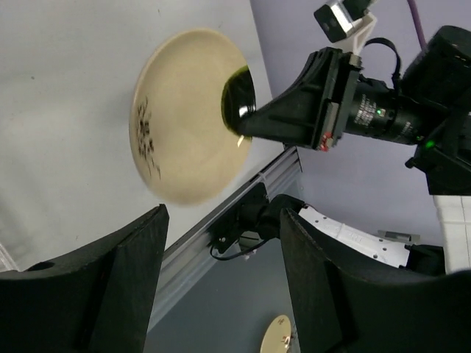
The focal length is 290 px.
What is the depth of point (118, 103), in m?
0.432
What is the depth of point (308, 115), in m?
0.301
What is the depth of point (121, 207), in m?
0.444
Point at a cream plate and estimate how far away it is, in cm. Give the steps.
Pixel: (187, 154)
Edge pixels: (184, 32), (193, 203)
Span in the image = √((193 − 184)² + (203 − 32)²) = 171 px
Actual span ≈ 14.3 cm
Depth = focal length × actual span / span in the image = 290 × 14.3 / 171 = 24.3 cm
